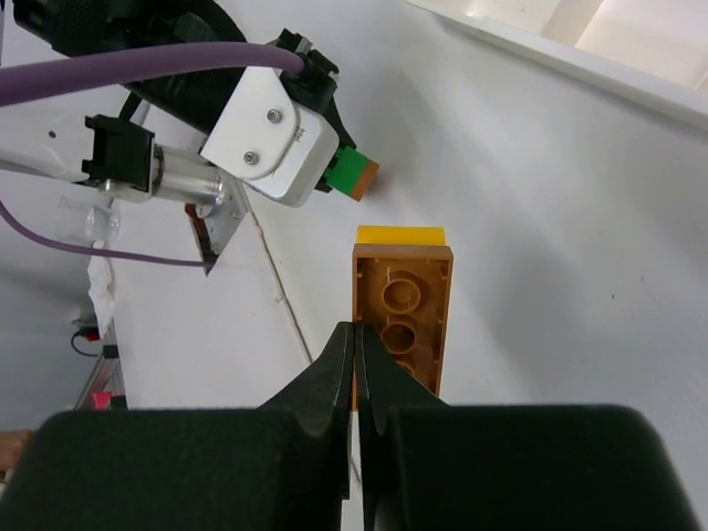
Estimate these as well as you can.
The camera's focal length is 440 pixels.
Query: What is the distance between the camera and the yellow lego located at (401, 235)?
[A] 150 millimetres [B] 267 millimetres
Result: A
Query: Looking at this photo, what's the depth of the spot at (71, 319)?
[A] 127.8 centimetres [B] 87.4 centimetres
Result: A
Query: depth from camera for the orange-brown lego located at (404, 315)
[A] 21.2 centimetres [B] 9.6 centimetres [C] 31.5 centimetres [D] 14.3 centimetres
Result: D
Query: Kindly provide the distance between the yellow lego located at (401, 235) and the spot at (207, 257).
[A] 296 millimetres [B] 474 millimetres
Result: B
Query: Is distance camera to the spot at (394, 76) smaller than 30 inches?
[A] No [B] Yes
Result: B
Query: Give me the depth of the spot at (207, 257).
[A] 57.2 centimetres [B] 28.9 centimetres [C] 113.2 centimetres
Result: A
